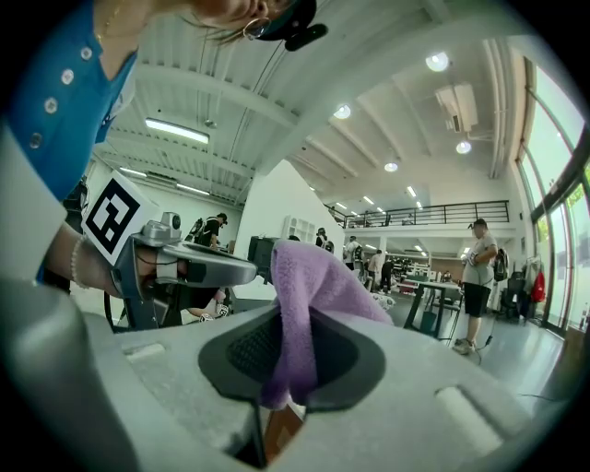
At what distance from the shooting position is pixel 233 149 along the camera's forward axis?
2.462 metres

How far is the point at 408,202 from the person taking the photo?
618.8 cm

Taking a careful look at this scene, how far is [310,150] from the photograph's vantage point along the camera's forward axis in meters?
6.177

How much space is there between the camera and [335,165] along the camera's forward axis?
7084 millimetres

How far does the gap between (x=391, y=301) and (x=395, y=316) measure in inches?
38.54

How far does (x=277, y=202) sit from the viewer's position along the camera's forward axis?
3833mm

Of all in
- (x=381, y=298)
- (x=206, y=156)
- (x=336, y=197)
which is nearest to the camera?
(x=381, y=298)

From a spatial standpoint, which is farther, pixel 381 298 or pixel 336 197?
pixel 336 197

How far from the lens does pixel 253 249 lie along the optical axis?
2.884 metres

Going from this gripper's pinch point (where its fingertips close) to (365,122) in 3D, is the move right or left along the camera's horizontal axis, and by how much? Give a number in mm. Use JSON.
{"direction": "right", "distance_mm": 2721}

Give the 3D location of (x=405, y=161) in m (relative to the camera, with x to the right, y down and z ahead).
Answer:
(5.239, -3.609, 5.264)

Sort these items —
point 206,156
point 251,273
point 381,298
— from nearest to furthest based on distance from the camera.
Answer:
1. point 251,273
2. point 381,298
3. point 206,156

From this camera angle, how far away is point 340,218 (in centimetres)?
804.2

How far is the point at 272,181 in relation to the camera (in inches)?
144.50

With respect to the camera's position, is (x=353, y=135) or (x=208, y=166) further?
(x=353, y=135)

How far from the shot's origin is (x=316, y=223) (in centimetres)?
467.3

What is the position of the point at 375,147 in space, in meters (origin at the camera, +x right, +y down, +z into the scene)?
(3.677, -4.173, 5.348)

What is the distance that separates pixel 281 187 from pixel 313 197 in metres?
1.265

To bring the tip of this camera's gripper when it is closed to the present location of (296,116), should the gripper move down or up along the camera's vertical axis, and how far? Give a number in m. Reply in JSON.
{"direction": "up", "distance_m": 1.662}

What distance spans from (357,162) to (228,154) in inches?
263.90

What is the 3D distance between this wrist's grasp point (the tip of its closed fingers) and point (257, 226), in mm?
3426

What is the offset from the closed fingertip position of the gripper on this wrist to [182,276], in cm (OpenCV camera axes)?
(-10.7, -1.3, 0.6)

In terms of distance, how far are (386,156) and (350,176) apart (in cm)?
253.0

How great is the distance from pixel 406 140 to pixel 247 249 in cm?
710.8

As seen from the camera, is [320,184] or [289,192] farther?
[320,184]

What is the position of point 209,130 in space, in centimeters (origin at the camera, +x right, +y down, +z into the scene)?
(-156.2, -189.6, 189.2)

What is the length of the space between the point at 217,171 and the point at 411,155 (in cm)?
786.7
